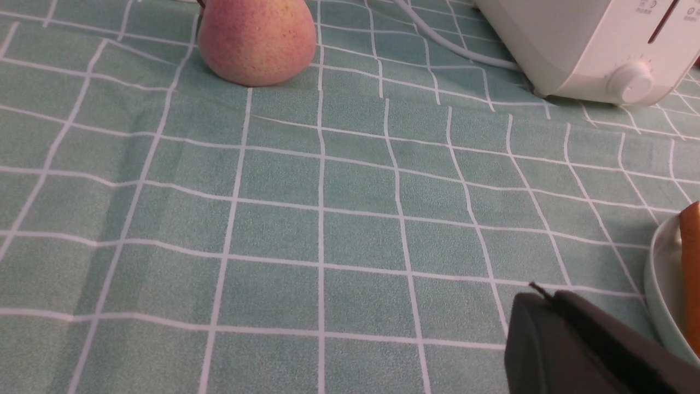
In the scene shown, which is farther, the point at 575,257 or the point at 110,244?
the point at 575,257

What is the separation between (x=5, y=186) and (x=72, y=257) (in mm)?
51

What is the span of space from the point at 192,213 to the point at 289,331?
0.260 feet

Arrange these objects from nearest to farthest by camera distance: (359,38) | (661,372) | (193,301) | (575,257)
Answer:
(661,372) < (193,301) < (575,257) < (359,38)

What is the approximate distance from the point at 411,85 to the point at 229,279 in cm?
23.5

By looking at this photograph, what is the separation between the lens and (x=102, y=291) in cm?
20.7

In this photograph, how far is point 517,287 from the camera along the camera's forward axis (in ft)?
0.914

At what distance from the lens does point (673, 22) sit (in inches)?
13.92

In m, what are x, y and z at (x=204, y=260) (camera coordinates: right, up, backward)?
(-0.070, -0.027, -0.232)

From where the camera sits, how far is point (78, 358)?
186mm

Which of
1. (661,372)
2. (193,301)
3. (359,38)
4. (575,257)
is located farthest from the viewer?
(359,38)

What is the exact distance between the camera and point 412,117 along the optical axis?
1.204 ft

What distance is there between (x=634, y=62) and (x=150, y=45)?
0.353m

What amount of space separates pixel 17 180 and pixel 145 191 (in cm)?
5.6

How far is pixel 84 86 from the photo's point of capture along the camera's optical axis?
28.9cm

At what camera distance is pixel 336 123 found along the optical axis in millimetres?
336

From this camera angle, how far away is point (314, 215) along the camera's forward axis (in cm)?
27.2

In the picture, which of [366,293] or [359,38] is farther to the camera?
[359,38]

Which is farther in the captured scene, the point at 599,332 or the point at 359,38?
the point at 359,38

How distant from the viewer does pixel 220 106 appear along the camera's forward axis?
0.310 metres

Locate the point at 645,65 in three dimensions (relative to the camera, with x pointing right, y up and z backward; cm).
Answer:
(22.4, 10.6, -38.1)

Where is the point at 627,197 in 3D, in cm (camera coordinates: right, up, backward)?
(20.4, 0.5, -37.0)

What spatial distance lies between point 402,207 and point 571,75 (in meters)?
0.185
